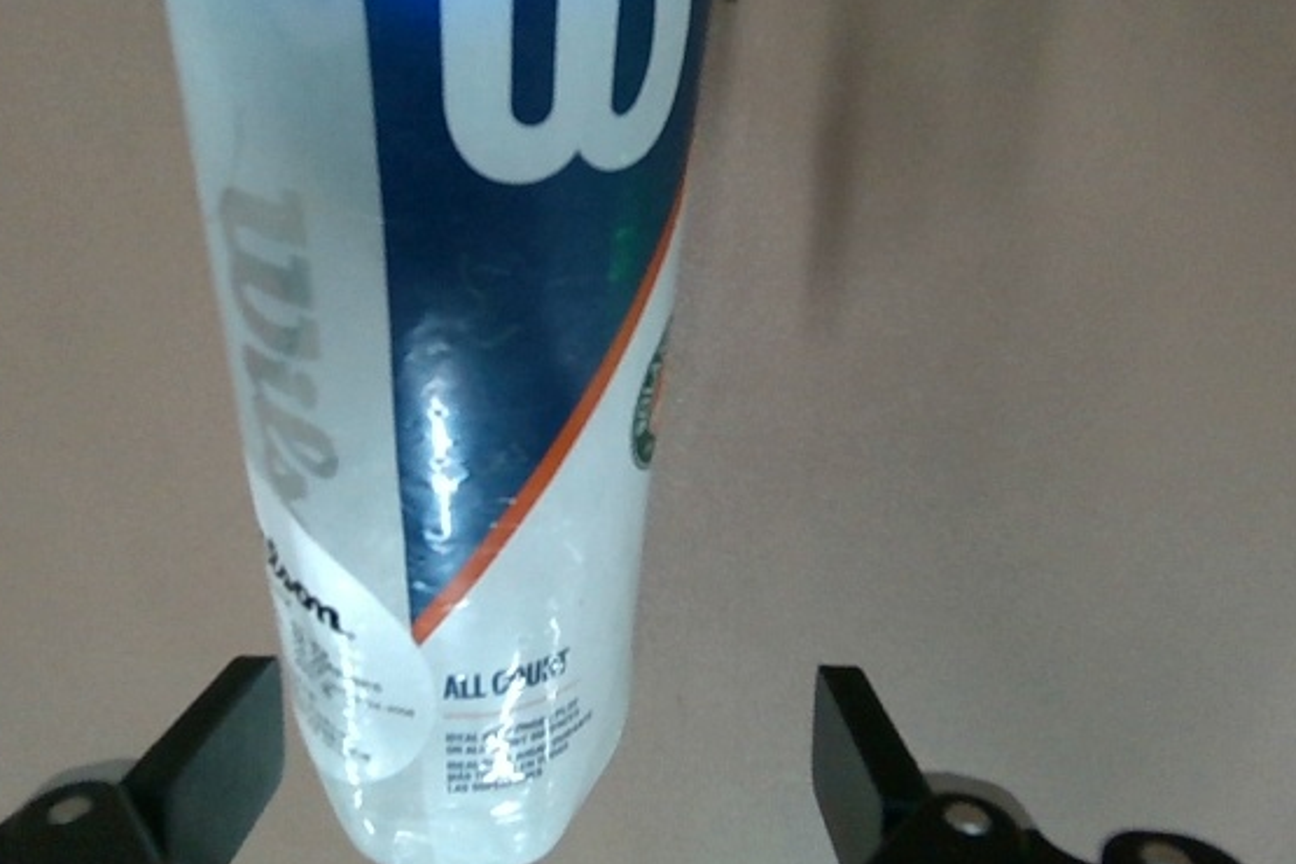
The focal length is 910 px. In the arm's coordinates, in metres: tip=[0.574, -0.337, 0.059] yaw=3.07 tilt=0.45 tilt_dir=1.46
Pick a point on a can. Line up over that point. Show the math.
Can: at (528, 155)
Going straight down, the gripper lands at: (550, 716)
Error right in the image ~ 0.003 m
Error up in the image ~ 0.106 m
Image right, in the arm's axes = (cos(yaw), sin(yaw)) = (cos(3.07), sin(3.07)) = (-0.997, 0.072)
Image up, in the arm's axes = (-sin(yaw), cos(yaw)) = (-0.072, -0.997)
Move = error right * image right + error up * image up = 0.003 * (-0.997, 0.072) + 0.106 * (-0.072, -0.997) = (-0.011, -0.105) m
Goal = tip + move = (0.574, -0.337) + (-0.011, -0.105) = (0.563, -0.442) m
Length of the move = sqrt((-0.011)**2 + (-0.105)**2) = 0.106 m
Lined up already (within 0.02 m)? 0.106 >= 0.02, so no
